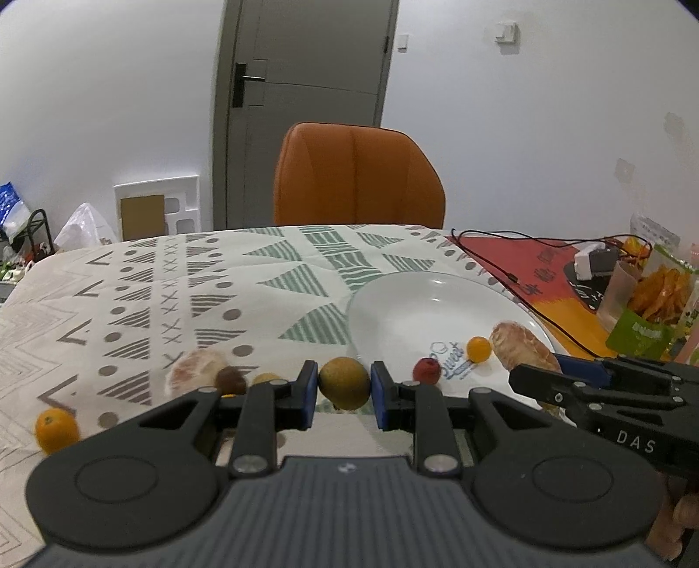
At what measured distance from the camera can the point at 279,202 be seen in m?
0.647

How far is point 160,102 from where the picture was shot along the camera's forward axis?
46.25 inches

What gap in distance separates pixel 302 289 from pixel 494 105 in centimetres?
104.1

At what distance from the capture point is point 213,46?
112.3 centimetres

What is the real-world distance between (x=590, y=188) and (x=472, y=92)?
0.612 m

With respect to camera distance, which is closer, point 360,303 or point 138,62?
point 360,303

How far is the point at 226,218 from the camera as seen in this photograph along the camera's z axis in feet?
5.346

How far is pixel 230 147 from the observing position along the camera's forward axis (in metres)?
1.440

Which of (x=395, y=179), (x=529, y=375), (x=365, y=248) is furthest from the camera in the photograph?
(x=395, y=179)

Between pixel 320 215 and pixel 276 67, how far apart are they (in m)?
1.125

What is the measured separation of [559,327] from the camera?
0.372 meters

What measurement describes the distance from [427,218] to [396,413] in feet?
2.654

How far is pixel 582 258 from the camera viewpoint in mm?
519

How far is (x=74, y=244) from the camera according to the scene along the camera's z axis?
112.0 centimetres

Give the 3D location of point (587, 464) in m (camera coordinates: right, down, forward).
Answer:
(0.052, 0.037, 0.048)

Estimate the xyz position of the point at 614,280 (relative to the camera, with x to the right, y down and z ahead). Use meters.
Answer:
(0.417, -0.018, 0.379)

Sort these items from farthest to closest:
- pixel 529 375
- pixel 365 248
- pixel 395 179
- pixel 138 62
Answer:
pixel 138 62
pixel 395 179
pixel 365 248
pixel 529 375

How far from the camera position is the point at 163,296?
1.034 ft

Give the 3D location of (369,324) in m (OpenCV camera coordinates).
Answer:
(0.021, 0.030, 0.295)

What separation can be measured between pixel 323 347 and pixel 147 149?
1.564 meters

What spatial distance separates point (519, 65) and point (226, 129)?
132.1 cm

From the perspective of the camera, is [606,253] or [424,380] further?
[606,253]

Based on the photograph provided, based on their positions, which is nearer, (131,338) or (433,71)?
(131,338)
